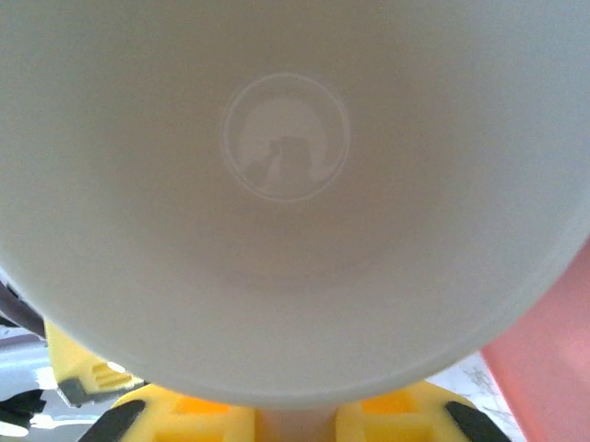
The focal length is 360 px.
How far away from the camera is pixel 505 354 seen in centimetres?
33.3

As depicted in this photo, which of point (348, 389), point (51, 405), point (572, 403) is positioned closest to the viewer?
point (348, 389)

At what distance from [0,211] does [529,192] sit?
7.3cm

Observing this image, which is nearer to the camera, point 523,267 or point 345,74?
point 523,267

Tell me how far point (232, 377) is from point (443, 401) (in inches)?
1.53

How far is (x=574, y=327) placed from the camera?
0.978ft

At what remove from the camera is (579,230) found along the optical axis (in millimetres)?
47

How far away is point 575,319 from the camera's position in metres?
0.300

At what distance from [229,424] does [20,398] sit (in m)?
0.436

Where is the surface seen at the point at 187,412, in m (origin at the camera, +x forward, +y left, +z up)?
(0.060, 0.018, -0.032)

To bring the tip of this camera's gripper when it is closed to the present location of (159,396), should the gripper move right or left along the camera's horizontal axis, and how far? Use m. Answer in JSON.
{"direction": "left", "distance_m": 0.025}

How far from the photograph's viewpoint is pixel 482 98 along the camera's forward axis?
6.8cm

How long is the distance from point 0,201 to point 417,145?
8.0cm

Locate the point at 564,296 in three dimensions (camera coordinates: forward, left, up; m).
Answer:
(0.314, -0.236, -0.064)

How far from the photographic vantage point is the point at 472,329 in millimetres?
48

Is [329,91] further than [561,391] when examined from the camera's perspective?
No

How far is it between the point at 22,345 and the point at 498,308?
16.19 inches

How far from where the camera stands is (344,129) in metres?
0.120

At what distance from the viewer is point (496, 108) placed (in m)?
0.065

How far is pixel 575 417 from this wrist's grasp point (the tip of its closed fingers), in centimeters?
29.9

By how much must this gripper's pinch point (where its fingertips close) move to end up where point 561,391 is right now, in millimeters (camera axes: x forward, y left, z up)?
(193, -212, -98)

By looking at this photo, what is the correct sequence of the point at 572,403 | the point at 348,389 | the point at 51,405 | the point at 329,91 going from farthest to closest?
the point at 51,405 > the point at 572,403 > the point at 329,91 > the point at 348,389

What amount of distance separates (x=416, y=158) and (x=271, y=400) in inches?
2.48

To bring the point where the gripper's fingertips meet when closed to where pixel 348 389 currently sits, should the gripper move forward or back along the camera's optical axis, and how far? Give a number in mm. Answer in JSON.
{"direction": "back", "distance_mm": 47}

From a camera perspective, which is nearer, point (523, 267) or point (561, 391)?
point (523, 267)

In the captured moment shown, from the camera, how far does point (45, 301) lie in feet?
0.146

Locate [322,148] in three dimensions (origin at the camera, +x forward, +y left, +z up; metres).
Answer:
(0.122, -0.009, 0.025)
